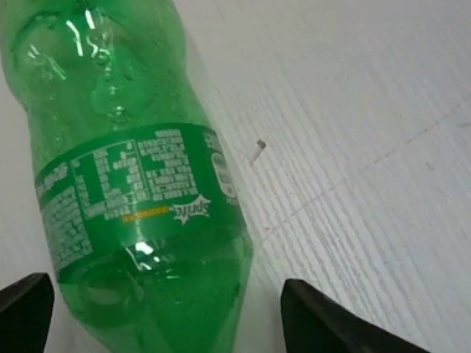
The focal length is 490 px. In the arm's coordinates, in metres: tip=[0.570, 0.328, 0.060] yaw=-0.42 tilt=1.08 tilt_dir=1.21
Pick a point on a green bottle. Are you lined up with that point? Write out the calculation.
Green bottle: at (146, 233)
Going straight down, the gripper lands at: (166, 291)
Error right in the image ~ -0.003 m
Error up in the image ~ 0.013 m
Image right, in the arm's axes = (cos(yaw), sin(yaw)) = (cos(-0.42), sin(-0.42)) = (0.913, -0.408)
Image up, in the arm's axes = (-sin(yaw), cos(yaw)) = (0.408, 0.913)
Move = error right * image right + error up * image up = -0.003 * (0.913, -0.408) + 0.013 * (0.408, 0.913) = (0.003, 0.013) m
New position = tip + move = (0.570, 0.328) + (0.003, 0.013) = (0.573, 0.341) m
Distance to move = sqrt(0.003**2 + 0.013**2) = 0.013 m
Lined up (within 0.02 m)? 0.013 < 0.02, so yes
